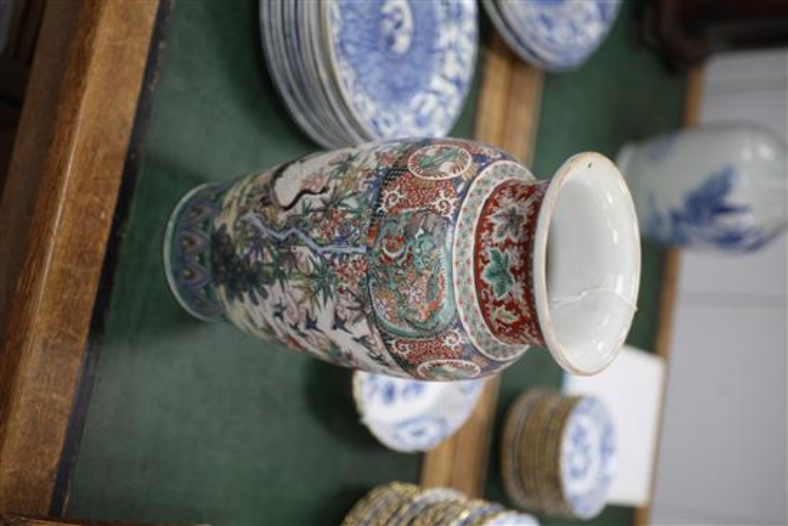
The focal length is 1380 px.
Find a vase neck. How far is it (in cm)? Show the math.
Position in the image: (509, 260)
Edges: (507, 343), (510, 179)
Span in the image = √((510 - 507)² + (343 - 179)²) = 164 px
Actual span ≈ 11.4 cm
Distance from the camera = focal length × actual span / span in the image = 1380 × 11.4 / 164 = 95.9 cm
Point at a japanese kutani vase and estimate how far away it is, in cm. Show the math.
Position in the image: (414, 260)
Edges: (165, 251), (638, 264)
Span in the image = √((638 - 165)² + (264 - 251)²) = 473 px
Actual span ≈ 34.5 cm
Distance from the camera = focal length × actual span / span in the image = 1380 × 34.5 / 473 = 100.7 cm
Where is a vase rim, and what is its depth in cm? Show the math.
Position in the image: (619, 264)
Edges: (585, 373), (593, 152)
Span in the image = √((593 - 585)² + (373 - 152)²) = 221 px
Actual span ≈ 16.3 cm
Distance from the camera = focal length × actual span / span in the image = 1380 × 16.3 / 221 = 101.8 cm
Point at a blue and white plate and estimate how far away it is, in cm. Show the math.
Position in the image: (413, 409)
Edges: (356, 406), (472, 410)
Span in the image = √((472 - 356)² + (410 - 406)²) = 116 px
Actual span ≈ 12.0 cm
Distance from the camera = focal length × actual span / span in the image = 1380 × 12.0 / 116 = 142.8 cm
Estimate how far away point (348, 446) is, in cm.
140.0
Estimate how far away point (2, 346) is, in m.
1.080
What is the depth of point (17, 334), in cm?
107.2
